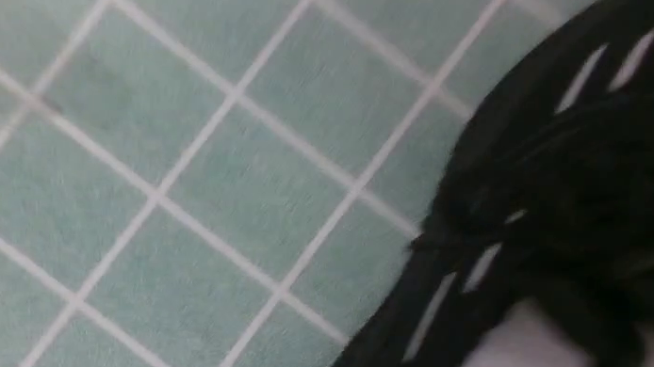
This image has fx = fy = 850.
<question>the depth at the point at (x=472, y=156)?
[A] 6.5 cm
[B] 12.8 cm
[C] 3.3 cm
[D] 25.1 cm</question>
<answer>D</answer>
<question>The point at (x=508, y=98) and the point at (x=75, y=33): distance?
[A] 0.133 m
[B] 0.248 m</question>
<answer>A</answer>
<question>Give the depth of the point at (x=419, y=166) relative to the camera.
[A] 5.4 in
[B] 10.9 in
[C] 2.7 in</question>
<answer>B</answer>
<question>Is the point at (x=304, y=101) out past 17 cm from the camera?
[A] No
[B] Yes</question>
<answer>B</answer>
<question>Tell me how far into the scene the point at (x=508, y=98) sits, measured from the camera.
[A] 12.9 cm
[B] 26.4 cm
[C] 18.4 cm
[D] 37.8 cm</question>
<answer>B</answer>
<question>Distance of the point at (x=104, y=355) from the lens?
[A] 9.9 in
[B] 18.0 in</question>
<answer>A</answer>
